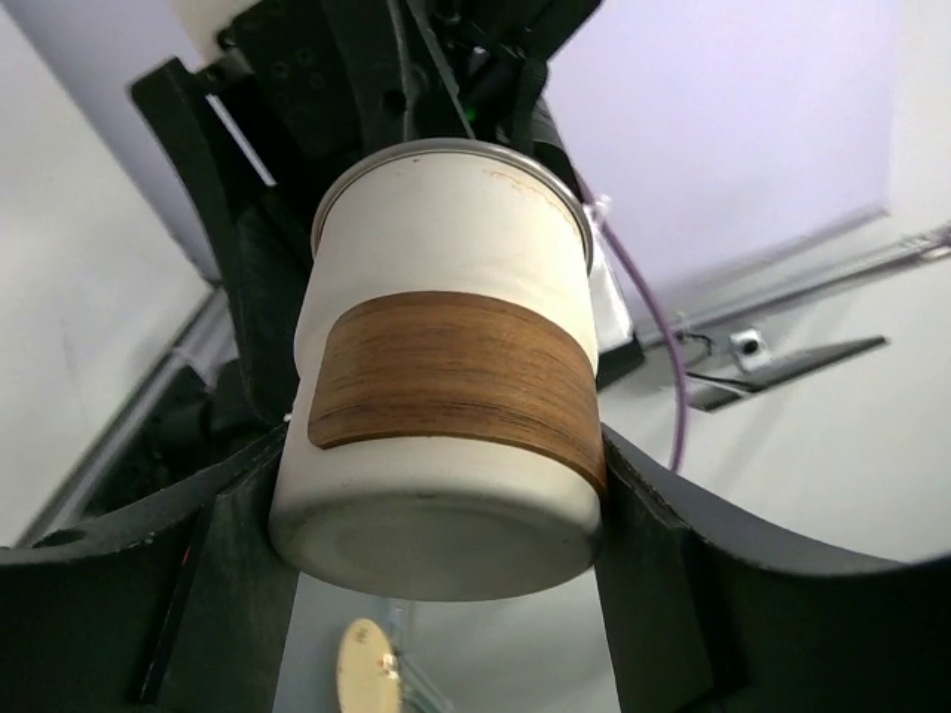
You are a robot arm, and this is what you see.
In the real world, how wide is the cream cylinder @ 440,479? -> 6.1 cm
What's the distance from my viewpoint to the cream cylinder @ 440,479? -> 8.7 cm
